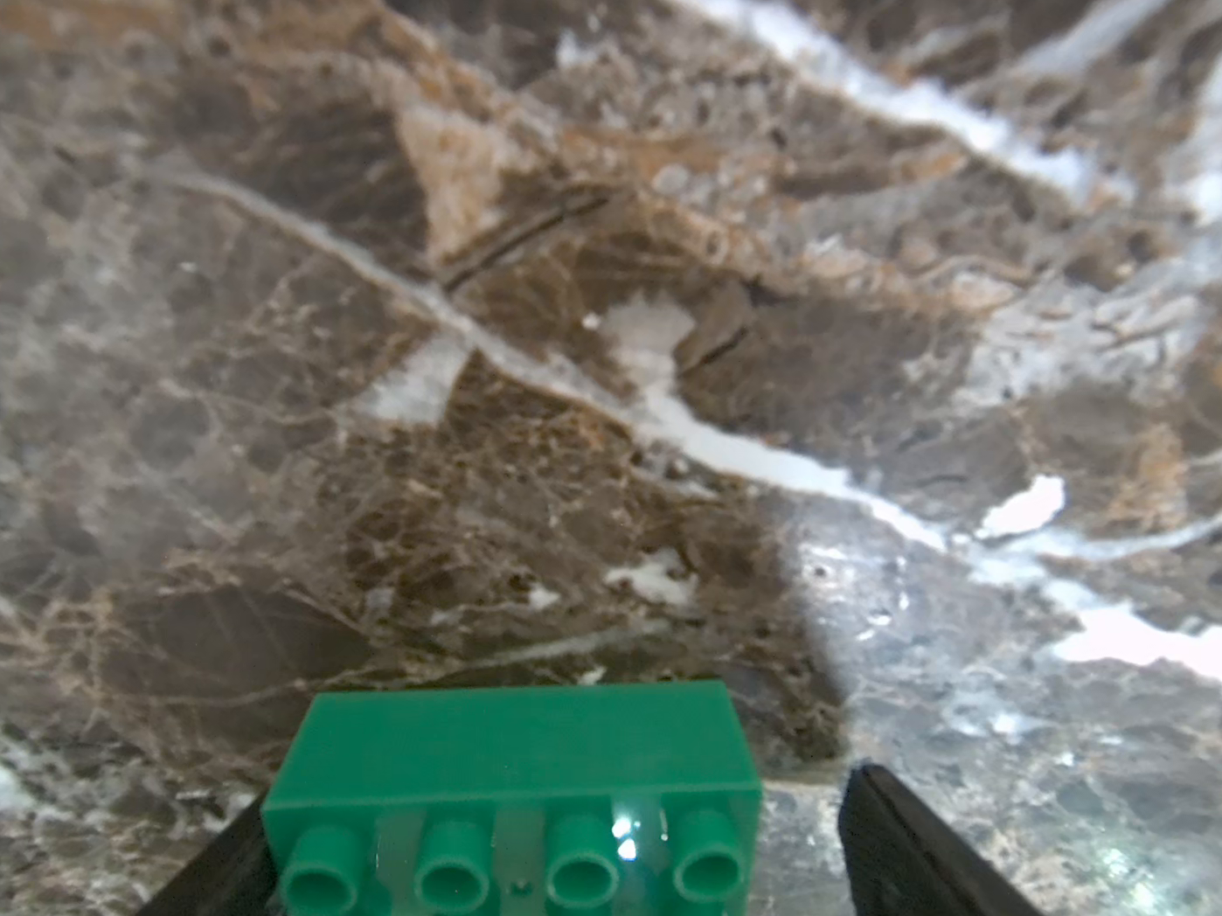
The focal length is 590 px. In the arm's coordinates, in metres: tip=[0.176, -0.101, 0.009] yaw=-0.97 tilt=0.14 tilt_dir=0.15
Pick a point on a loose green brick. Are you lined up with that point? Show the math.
Loose green brick: at (521, 766)
Where the gripper would land: (580, 801)
Error right in the image ≈ -0.008 m
Error up in the image ≈ 0.021 m
Image right, in the arm's axes = (cos(yaw), sin(yaw)) = (cos(-0.97), sin(-0.97)) = (0.565, -0.825)
Image up, in the arm's axes = (-sin(yaw), cos(yaw)) = (0.825, 0.565)
Move = error right × image right + error up × image up = -0.008 × (0.565, -0.825) + 0.021 × (0.825, 0.565) = (0.013, 0.018) m
Target = tip + move = (0.176, -0.101) + (0.013, 0.018) = (0.189, -0.083) m
Distance to move = √(0.013² + 0.018²) = 0.022 m
Lined up (within 0.02 m)? 0.022 ≥ 0.02, so no
